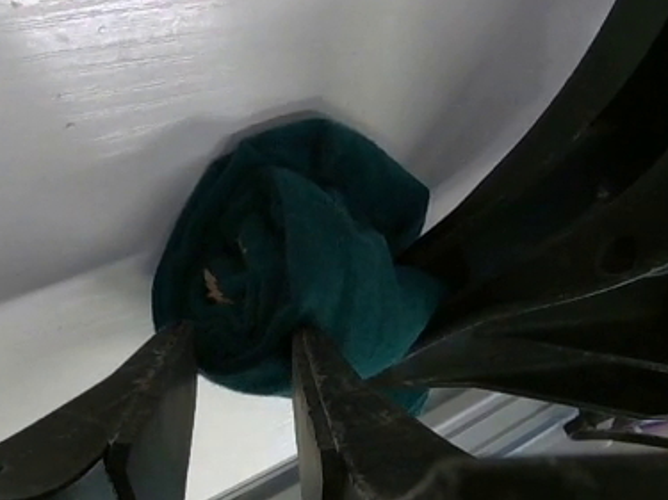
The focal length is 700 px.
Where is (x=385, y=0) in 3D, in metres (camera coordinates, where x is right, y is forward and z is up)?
(0.012, 0.170, 0.060)

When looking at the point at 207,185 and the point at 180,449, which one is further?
the point at 207,185

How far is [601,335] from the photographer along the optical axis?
0.177 metres

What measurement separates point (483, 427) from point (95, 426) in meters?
0.308

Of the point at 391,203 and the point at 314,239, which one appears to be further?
the point at 391,203

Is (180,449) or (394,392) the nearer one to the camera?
(180,449)

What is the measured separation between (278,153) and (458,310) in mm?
60

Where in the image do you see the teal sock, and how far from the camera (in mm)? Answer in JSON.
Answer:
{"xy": [301, 257], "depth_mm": 143}

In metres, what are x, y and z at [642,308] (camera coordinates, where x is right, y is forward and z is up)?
(0.072, 0.169, -0.014)

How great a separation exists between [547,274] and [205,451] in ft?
0.414

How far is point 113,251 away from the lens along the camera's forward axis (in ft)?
0.523

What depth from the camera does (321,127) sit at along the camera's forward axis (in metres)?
0.171

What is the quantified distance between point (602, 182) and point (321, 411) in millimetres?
101

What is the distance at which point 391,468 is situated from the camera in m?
0.072

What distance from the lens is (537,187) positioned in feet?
0.562

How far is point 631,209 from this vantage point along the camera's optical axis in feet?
0.469

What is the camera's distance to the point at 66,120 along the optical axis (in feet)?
0.441

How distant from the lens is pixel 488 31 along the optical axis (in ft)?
0.658
